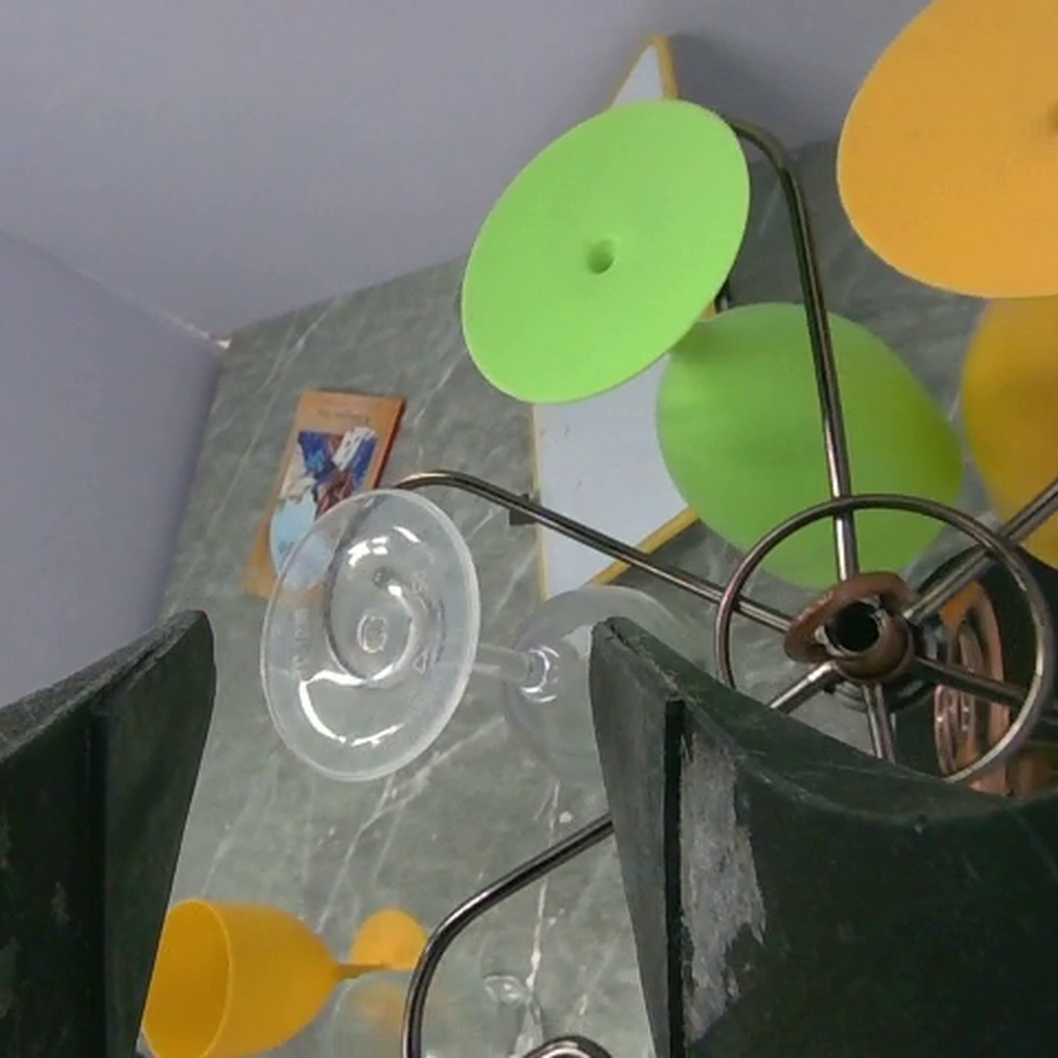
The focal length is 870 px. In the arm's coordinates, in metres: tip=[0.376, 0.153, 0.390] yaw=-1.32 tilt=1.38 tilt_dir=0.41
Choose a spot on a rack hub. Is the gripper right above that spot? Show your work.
Rack hub: pixel (860, 624)
Where the gripper would land: (932, 816)
Error right in the picture: about 0.058 m, ignoring height (the point only appears left of the landing spot because of the viewpoint)
Error up in the picture: about 0.000 m
Picture right, in the arm's axes = (cos(yaw), sin(yaw)) = (cos(-1.32), sin(-1.32)) = (0.248, -0.969)
Picture up, in the arm's axes = (-sin(yaw), cos(yaw)) = (0.969, 0.248)
Move = error right * picture right + error up * picture up = 0.058 * (0.248, -0.969) + 0.000 * (0.969, 0.248) = (0.014, -0.056) m
New position = tip + move = (0.376, 0.153) + (0.014, -0.056) = (0.390, 0.097) m
Distance to move = sqrt(0.014^2 + (-0.056)^2) = 0.058 m
Lined up (within 0.02 m)? 0.058 >= 0.02, so no
